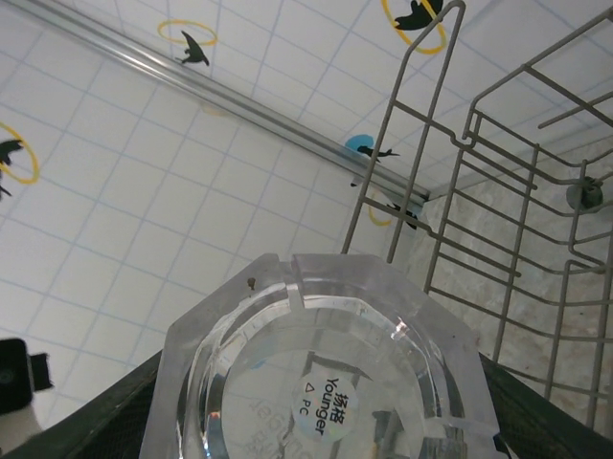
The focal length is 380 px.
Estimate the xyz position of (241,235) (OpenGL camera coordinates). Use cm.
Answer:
(-11.9, -1.0, -65.5)

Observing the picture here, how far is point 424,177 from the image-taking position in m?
0.698

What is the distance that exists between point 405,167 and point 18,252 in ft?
2.112

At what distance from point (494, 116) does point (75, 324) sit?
0.668 meters

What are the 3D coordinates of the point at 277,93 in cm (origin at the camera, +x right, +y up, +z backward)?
(-5.4, 22.5, -61.6)

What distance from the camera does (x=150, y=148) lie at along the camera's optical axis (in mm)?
627

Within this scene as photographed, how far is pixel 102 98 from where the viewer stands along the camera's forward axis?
0.612 meters

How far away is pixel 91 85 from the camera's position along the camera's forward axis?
0.609 meters

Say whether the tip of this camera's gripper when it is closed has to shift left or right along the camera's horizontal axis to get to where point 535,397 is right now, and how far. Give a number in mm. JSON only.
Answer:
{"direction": "right", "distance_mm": 38}

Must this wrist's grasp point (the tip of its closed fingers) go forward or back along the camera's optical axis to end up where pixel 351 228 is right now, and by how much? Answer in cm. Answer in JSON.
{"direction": "forward", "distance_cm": 18.3}

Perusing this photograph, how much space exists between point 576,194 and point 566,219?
0.194 feet

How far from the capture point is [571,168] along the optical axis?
1.381 ft

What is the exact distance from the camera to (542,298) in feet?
1.233

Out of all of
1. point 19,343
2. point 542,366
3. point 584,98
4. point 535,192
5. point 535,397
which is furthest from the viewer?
point 535,192

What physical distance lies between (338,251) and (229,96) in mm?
340

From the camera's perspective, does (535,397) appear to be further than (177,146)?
No

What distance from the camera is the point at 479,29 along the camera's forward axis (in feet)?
1.247

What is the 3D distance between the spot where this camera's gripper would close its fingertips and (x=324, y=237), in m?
0.607

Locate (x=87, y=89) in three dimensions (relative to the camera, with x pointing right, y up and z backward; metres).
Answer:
(-0.364, 0.230, -0.606)

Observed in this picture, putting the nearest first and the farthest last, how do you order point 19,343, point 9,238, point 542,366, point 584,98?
point 19,343 → point 542,366 → point 584,98 → point 9,238

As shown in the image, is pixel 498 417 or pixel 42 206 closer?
pixel 498 417

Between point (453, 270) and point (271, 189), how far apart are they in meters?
0.337

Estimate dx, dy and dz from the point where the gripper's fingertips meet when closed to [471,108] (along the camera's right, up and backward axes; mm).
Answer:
(147, 147, -248)

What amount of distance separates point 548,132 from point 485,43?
6.42 inches

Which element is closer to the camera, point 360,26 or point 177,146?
point 360,26

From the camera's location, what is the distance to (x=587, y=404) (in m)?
0.307

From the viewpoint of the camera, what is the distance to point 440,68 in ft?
1.466
